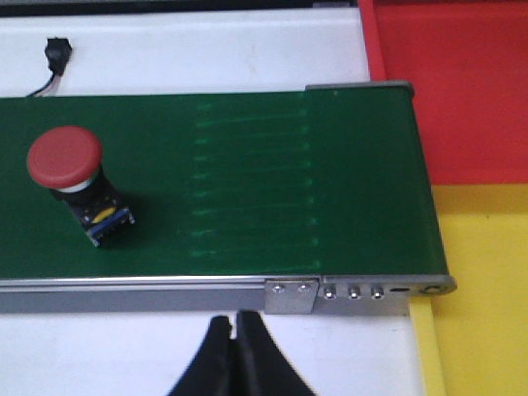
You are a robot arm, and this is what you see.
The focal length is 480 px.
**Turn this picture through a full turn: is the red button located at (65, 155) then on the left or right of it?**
Left

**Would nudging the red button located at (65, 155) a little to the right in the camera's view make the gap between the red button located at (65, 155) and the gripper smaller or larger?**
Smaller

